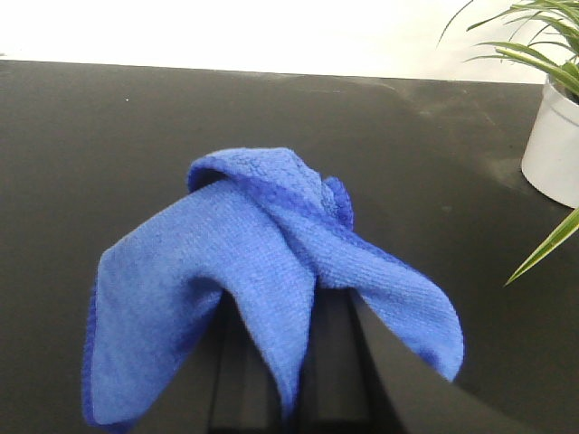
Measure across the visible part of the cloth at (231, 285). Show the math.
Actual size ≈ 9.2 cm
Edge pixels: (92, 299), (412, 268)
Apparent size = √((412 − 92)² + (299 − 268)²) = 321 px
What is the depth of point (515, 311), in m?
0.42
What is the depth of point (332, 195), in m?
0.13
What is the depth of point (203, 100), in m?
0.71
